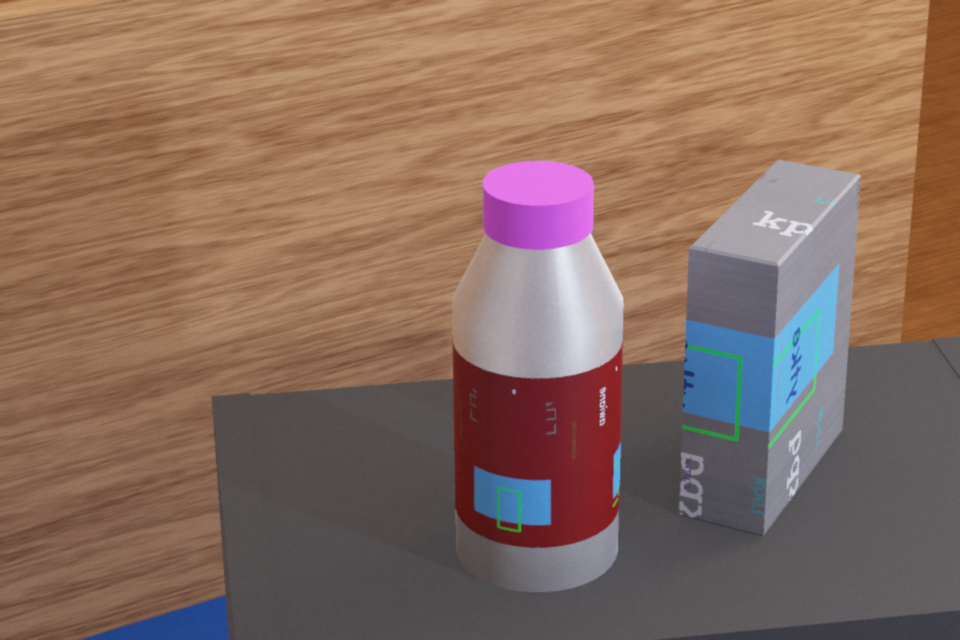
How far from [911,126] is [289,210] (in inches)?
14.87

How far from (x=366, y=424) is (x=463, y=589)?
101mm

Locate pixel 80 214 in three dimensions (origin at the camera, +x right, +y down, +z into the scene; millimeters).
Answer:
(-180, -47, 1027)

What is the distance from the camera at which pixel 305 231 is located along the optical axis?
3.577ft

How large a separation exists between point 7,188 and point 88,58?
0.222ft

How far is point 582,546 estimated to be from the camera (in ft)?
2.127

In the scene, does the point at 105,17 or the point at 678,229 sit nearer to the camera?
the point at 105,17

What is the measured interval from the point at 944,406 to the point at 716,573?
12.8cm

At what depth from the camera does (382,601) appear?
648 mm

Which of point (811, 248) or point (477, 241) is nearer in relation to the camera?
point (811, 248)

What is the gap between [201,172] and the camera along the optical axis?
104.9cm

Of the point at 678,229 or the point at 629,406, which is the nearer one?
the point at 629,406

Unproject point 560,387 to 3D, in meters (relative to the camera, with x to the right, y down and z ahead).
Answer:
(0.022, 0.018, 0.621)

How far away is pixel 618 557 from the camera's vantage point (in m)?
0.667

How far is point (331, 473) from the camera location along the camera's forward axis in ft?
2.332

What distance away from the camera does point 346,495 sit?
2.293 feet

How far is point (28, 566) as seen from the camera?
1.088 metres
